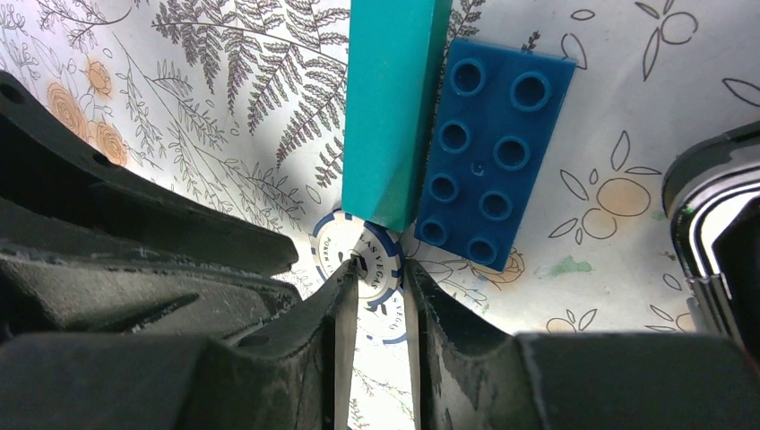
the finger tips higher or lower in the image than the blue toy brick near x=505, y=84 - Lower.
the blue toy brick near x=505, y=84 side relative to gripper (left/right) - Right.
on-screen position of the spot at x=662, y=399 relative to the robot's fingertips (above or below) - Below.
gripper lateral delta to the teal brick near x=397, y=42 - Right by 0.004 meters.
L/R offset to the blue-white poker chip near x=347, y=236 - Left by 0.013 meters.
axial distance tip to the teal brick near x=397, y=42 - 0.022 meters.
